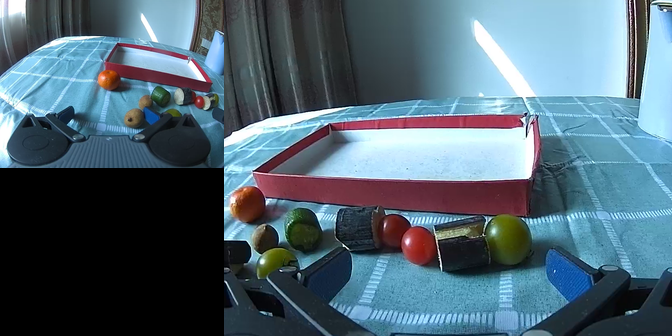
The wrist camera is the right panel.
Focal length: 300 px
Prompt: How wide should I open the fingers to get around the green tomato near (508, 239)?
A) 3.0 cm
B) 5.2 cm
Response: A) 3.0 cm

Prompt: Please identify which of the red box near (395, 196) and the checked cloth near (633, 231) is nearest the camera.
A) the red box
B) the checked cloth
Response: B) the checked cloth

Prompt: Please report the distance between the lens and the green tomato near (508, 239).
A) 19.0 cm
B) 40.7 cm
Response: A) 19.0 cm

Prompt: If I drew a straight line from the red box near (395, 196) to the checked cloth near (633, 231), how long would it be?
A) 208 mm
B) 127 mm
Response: A) 208 mm

